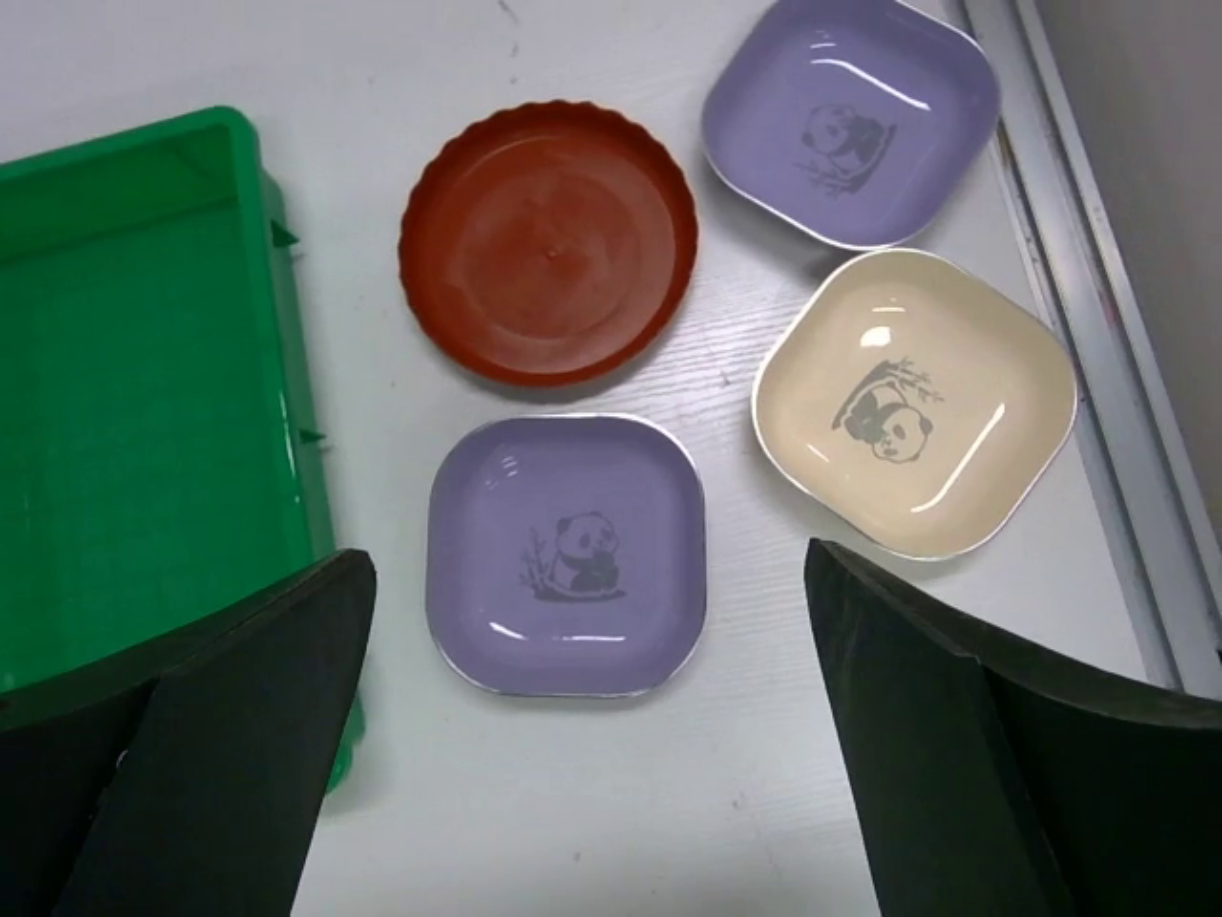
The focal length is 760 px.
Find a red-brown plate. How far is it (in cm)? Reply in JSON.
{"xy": [548, 237], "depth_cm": 44.5}
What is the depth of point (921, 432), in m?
0.411
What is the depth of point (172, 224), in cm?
46.6
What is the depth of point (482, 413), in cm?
43.4
